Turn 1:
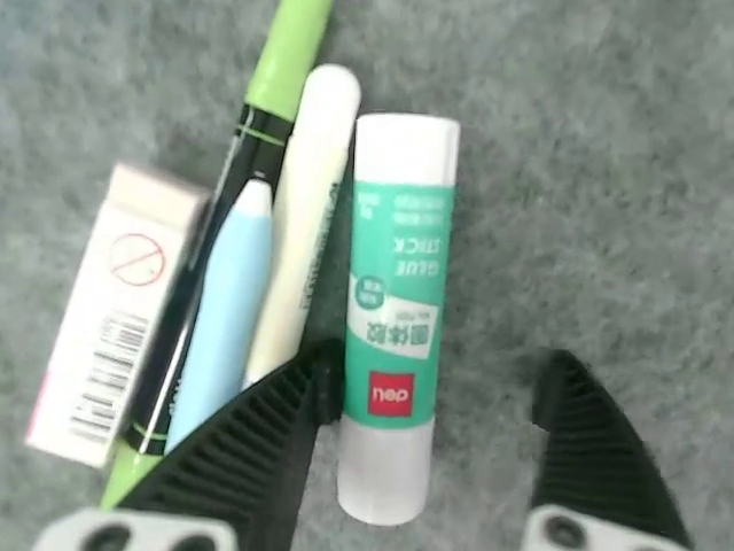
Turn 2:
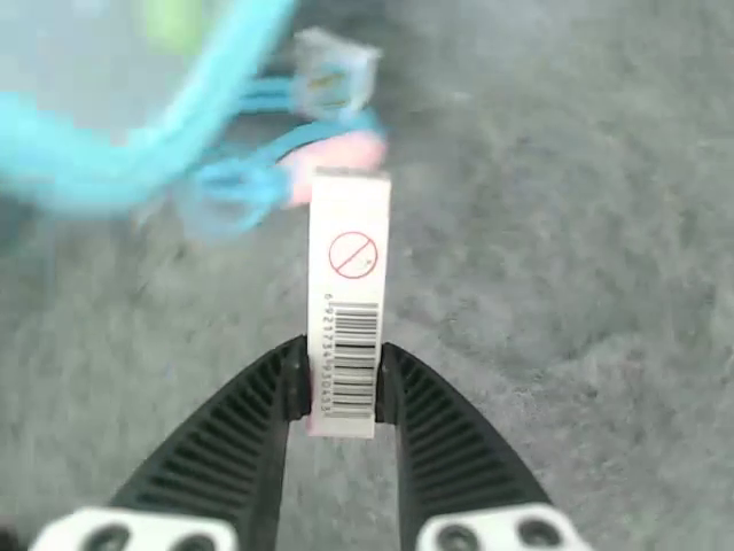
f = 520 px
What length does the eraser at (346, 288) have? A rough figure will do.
65mm.
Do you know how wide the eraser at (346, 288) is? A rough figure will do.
18mm.
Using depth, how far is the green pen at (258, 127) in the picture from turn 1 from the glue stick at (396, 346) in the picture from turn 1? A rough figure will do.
53mm.
